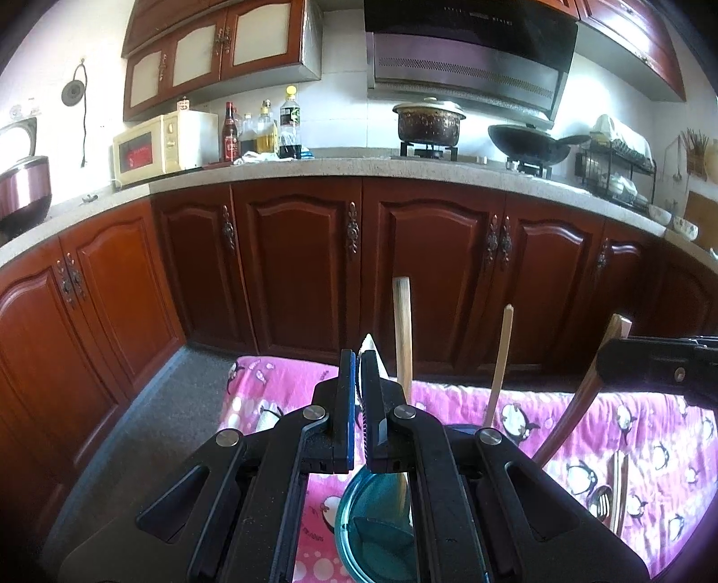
How far from the camera would you say the spot at (x=496, y=332) is?
Options: 0.840 m | 0.553 m
0.840 m
Is the teal cup at (x=373, y=529) less than 0.06 m out from the lens?
Options: Yes | No
No
Check if the grey floor at (x=148, y=431) is closer to camera than the spot at (x=304, y=110).
Options: No | Yes
Yes
depth from camera for the spot at (x=303, y=427)
Options: 0.050 m | 0.071 m | 0.035 m
0.071 m
